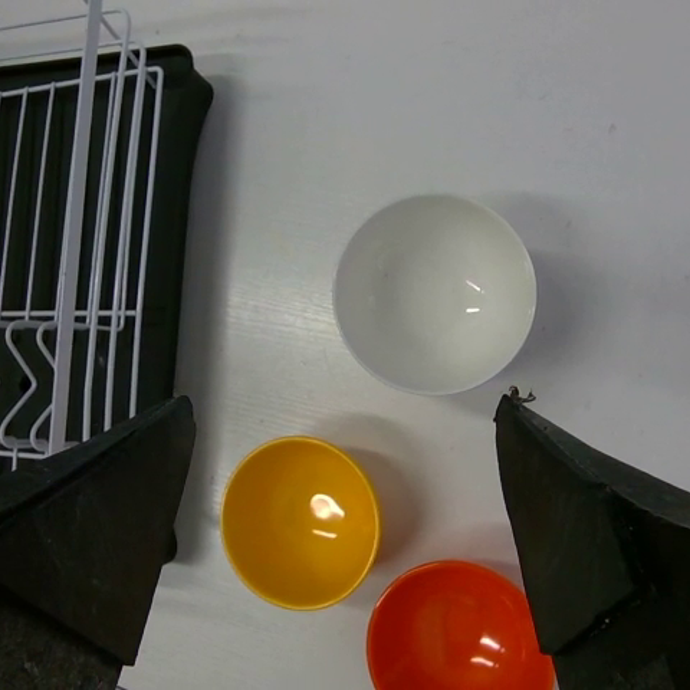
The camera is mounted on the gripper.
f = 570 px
Prompt: Is the white bowl near column 434, row 279 small enough across to fit between gripper fingers set to 47 mm?
Response: No

Prompt: Against the yellow bowl near column 301, row 511, is the white bowl near column 434, row 279 positioned right or left in this shot?
Response: Right

Prompt: is the yellow bowl near column 301, row 511 down or up from the white bowl near column 434, row 279 in the photo? one word answer
Response: Down

Prompt: Assess: is the yellow bowl near column 301, row 511 too wide for a finger spread of 160 mm?
Response: No

